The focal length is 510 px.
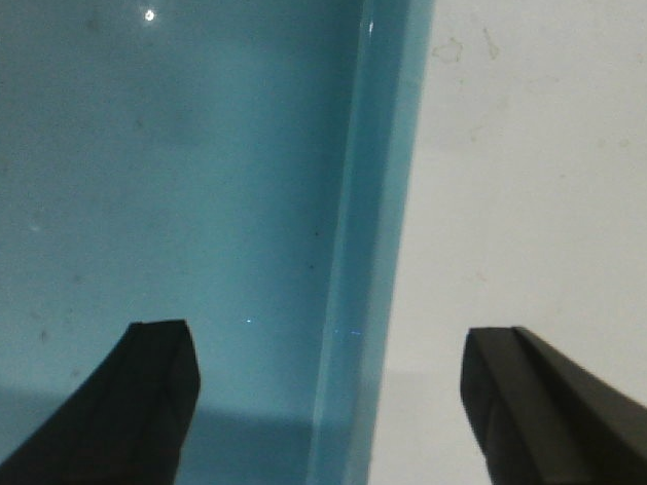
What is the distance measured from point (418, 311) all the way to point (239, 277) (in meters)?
0.069

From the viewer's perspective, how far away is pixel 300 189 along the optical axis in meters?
0.184

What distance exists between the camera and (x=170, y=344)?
0.104 metres

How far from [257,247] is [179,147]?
4.6 centimetres

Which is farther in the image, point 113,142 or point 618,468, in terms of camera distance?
point 113,142

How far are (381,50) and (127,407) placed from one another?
14.7cm

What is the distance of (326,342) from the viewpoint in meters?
0.193

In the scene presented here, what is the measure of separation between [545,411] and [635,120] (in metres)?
0.148

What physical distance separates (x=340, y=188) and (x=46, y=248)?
0.110 m

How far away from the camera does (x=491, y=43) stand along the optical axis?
184 millimetres

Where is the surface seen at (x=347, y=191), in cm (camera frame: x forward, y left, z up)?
(19.3, -0.9, 2.0)

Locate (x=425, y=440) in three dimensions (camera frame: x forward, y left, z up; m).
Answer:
(0.203, -0.040, -0.078)

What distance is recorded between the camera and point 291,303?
7.47 inches

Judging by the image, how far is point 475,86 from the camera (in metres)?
0.186

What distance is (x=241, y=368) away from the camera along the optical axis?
193 millimetres

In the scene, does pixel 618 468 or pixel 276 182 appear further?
pixel 276 182

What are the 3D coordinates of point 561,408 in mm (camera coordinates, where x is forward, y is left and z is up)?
(86, -40, -28)

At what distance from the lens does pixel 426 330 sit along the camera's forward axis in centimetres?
19.7

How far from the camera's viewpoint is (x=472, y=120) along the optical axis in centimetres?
18.7
